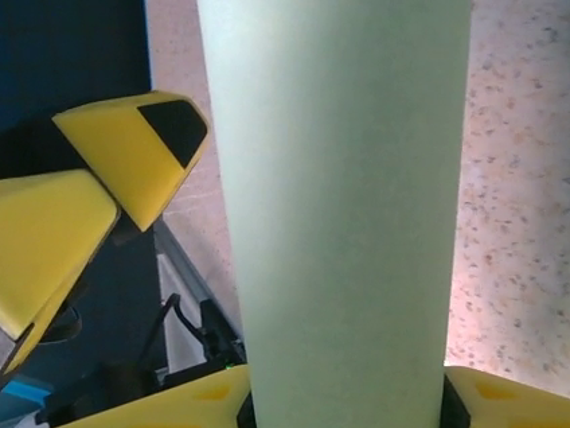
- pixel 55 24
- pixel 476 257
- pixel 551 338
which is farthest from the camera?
pixel 55 24

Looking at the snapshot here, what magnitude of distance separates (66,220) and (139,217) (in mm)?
87

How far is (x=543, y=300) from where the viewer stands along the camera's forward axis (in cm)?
17.2

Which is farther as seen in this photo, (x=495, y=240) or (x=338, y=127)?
(x=495, y=240)

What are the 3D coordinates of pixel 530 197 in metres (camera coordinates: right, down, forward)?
(0.082, -0.006, 0.168)

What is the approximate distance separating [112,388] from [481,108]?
1.167ft

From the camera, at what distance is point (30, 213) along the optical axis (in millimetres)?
133

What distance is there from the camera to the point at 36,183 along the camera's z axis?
5.33 inches

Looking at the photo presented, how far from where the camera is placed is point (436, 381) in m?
0.072

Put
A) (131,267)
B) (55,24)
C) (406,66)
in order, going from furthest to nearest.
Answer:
(131,267)
(55,24)
(406,66)

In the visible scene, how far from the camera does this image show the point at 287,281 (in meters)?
0.060

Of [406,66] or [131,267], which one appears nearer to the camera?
[406,66]

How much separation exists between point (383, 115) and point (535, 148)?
133 mm

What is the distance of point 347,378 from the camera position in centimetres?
6.3

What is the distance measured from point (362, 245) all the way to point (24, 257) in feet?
0.337

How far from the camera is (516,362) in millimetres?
188

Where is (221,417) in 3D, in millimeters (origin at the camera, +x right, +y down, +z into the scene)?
(-8, 27, 72)

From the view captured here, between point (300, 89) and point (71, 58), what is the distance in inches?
24.43

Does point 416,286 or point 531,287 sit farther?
point 531,287

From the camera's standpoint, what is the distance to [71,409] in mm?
414

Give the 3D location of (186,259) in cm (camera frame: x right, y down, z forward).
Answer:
(-11.1, 5.1, 62.0)

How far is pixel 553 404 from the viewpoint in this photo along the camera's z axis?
70mm
